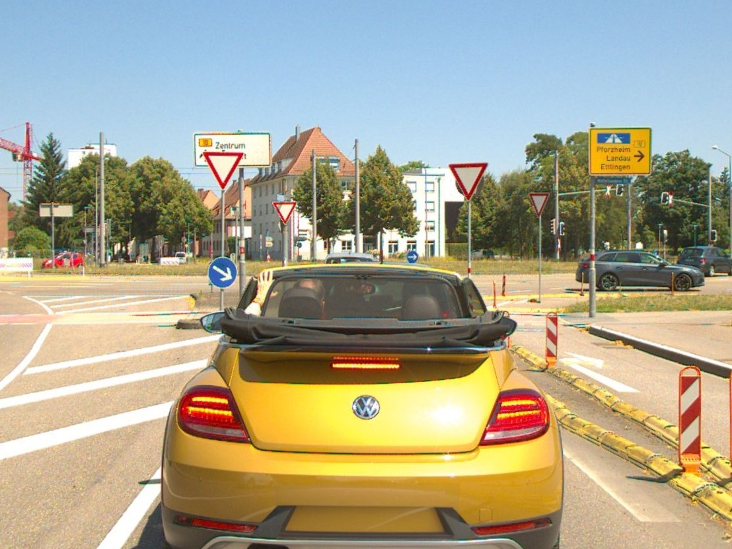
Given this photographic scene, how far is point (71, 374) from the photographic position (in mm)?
13842

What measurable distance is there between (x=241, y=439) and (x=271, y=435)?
0.63ft

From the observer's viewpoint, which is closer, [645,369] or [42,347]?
[645,369]

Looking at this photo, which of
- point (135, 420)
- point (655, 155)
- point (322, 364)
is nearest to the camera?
point (322, 364)

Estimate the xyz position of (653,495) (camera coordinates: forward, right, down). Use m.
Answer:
(6.95, 1.87, 1.37)

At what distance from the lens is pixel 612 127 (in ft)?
84.0

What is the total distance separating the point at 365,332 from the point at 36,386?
29.1ft

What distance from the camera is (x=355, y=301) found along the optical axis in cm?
571

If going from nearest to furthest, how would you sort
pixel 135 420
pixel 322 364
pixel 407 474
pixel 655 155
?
pixel 407 474, pixel 322 364, pixel 135 420, pixel 655 155

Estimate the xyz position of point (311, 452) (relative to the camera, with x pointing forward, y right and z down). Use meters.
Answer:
(4.32, -0.22, 0.68)

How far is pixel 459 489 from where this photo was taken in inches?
165

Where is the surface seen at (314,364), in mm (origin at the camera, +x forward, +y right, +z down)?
(4502, -216, 359)

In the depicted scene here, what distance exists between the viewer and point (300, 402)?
441 centimetres

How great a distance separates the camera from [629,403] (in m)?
10.6

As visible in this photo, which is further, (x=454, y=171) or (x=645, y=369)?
(x=454, y=171)

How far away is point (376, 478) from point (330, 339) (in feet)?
2.18

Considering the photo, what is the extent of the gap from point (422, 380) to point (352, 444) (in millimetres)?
430

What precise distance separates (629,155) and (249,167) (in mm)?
9145

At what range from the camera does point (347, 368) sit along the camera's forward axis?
4.51 m

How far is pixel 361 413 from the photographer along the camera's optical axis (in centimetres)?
437

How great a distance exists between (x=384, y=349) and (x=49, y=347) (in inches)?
586

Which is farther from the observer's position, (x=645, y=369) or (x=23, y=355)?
(x=23, y=355)

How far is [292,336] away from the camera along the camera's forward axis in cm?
475
